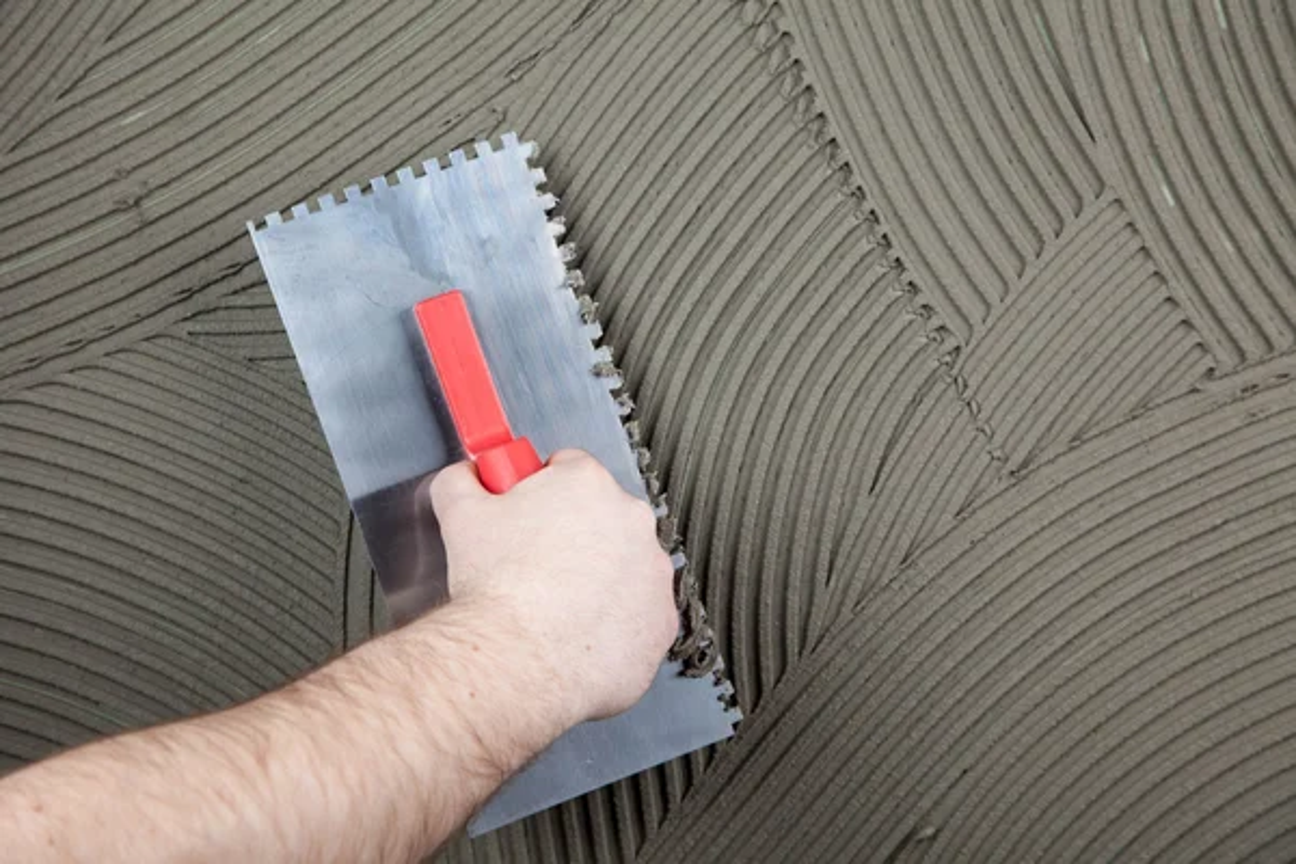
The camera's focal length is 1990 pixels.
> The notched trowel near (417, 420) — how wide is it in reality? A rough figure will do. Write numbers in words.
twelve centimetres
> I want to know how far the notched trowel near (417, 420) is from the camera. A rough figure will do. Write numbers in words.
eighty-four centimetres
> From end to end, how long is the notched trowel near (417, 420)? A rough figure will do. Write numbers in words.
twenty-seven centimetres
